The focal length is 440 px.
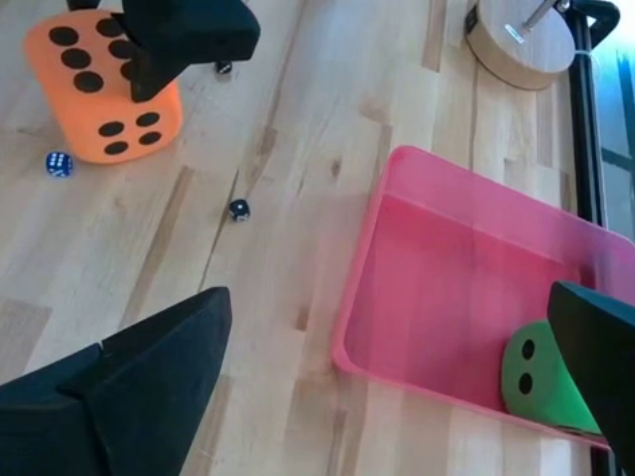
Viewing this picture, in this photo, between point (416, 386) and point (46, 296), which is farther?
point (416, 386)

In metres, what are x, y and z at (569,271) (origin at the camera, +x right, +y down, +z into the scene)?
(0.261, 0.035, 0.432)

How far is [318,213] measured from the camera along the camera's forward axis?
0.392 m

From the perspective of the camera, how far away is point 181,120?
394 millimetres

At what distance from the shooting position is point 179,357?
0.085 m

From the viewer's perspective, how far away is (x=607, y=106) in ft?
6.254

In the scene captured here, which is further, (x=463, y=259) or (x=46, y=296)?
(x=463, y=259)

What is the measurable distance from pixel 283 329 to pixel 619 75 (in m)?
2.421

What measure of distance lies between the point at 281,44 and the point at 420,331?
12.33 inches

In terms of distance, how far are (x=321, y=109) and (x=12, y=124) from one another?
9.93 inches

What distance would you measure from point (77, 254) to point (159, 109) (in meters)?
0.121

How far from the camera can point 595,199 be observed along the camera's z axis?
460 mm

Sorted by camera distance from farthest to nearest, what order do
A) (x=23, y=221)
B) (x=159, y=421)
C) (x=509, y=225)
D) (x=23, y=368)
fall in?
(x=509, y=225), (x=23, y=221), (x=23, y=368), (x=159, y=421)

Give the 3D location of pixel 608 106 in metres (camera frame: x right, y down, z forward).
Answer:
(1.351, -0.612, 1.909)

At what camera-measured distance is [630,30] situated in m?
2.205

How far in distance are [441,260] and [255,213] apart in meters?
0.173

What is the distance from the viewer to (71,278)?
1.081 feet

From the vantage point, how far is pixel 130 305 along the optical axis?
332mm

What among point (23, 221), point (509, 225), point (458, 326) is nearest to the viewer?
point (23, 221)

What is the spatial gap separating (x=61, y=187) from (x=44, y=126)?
0.180ft

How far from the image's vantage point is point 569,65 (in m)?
0.507

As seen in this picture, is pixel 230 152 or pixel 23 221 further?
pixel 230 152

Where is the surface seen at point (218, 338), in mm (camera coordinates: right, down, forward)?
(-22, 23, 102)
